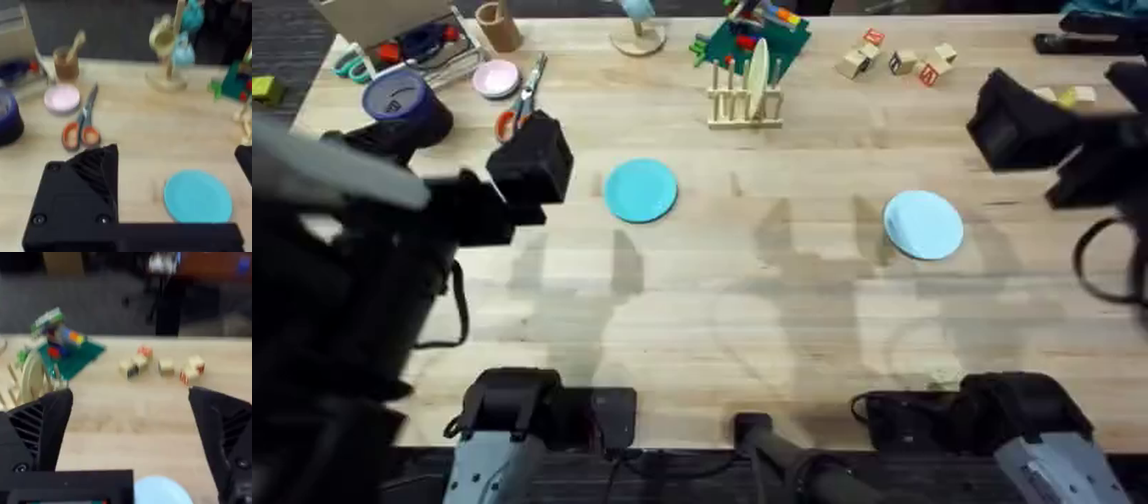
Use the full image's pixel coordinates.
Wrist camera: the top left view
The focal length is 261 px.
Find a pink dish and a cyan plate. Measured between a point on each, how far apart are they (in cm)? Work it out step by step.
Pink dish: pixel (61, 98), depth ≈ 59.8 cm
Cyan plate: pixel (198, 196), depth ≈ 45.3 cm
Gap across the image ≈ 32.7 cm
Depth gap = 59.8 − 45.3 = 14.5 cm
Distance = √(gap across the image² + depth gap²) = √(32.7² + 14.5²) = 35.8 cm
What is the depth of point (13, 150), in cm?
51.1
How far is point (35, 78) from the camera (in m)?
0.603
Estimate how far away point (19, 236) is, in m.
0.407
